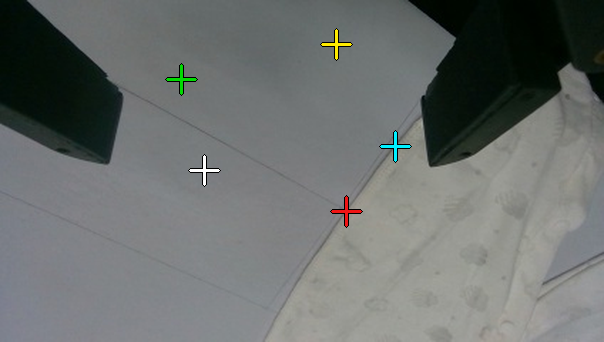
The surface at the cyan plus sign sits 17.2 cm from the camera.
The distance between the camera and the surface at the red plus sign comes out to 18.5 cm.
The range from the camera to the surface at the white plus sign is 17.6 cm.
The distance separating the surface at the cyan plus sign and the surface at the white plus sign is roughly 10.8 cm.
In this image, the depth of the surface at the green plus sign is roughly 15.8 cm.
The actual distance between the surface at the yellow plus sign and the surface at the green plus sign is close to 8.1 cm.
